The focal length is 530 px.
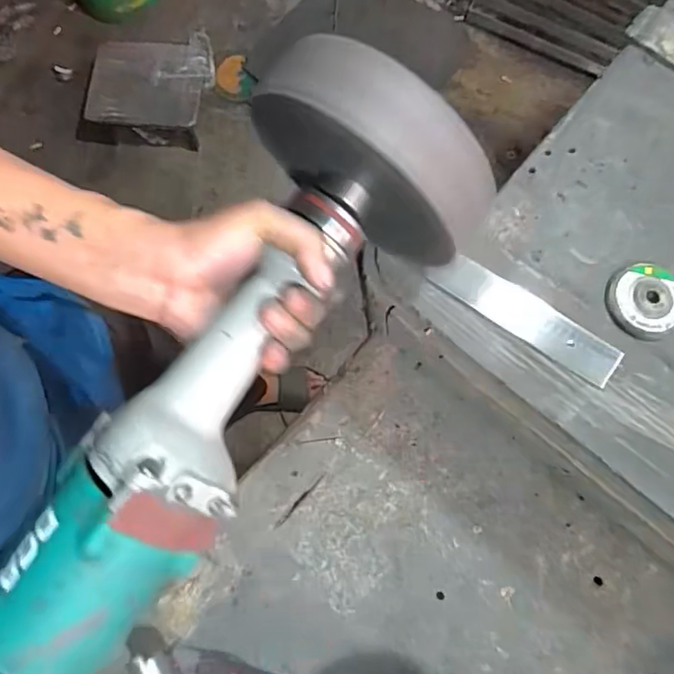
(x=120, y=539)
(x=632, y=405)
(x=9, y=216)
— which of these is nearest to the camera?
(x=120, y=539)

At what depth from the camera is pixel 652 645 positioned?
0.49 metres

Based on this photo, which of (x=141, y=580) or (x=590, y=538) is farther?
(x=590, y=538)

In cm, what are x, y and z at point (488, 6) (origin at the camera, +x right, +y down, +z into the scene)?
(48.3, -104.9, 170.4)

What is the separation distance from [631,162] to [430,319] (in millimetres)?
385

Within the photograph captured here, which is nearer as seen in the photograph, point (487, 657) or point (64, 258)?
point (64, 258)

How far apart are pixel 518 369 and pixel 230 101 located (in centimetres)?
159.7

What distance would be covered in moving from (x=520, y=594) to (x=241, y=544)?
0.903 ft

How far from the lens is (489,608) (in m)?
0.50

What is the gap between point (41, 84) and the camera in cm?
175.1

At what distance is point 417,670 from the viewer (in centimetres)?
48.9

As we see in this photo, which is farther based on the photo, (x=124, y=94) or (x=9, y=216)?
(x=124, y=94)

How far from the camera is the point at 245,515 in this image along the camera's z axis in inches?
20.90

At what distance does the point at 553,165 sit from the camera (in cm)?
63.2

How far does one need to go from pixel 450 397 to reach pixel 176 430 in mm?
329

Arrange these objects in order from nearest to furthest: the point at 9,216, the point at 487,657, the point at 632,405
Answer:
the point at 9,216
the point at 632,405
the point at 487,657

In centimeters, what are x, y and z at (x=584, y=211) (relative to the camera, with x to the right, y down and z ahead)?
(28.3, -14.4, 61.1)

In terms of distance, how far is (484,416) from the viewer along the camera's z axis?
1.797 ft

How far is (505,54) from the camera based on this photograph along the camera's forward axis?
5.715 ft

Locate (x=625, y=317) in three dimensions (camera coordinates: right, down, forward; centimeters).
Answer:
(30.8, -2.1, 56.7)

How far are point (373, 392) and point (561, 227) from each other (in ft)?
0.94

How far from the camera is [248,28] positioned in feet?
6.23

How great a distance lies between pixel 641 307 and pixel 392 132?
0.42 meters
